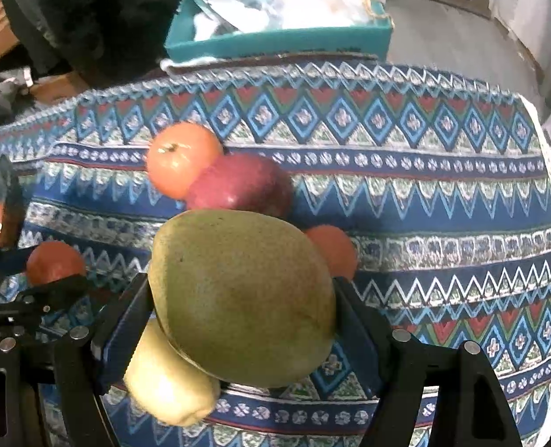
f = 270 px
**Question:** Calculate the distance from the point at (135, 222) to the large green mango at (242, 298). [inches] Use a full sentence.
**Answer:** The real-world distance between the point at (135, 222) and the large green mango at (242, 298) is approximately 7.2 in.

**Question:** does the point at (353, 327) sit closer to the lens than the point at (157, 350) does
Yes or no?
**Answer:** Yes.

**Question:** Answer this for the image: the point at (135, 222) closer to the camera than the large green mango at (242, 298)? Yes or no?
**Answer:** No.

